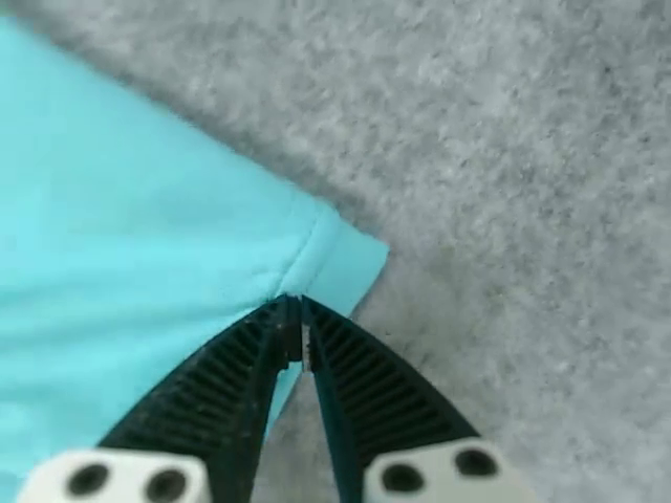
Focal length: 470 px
Depth estimate for the teal shirt at (126,230), please.
about 11.6cm

i need the depth for point (334,401)
about 9.4cm

Looking at this photo, what's the depth of point (577,74)?
about 12.7cm

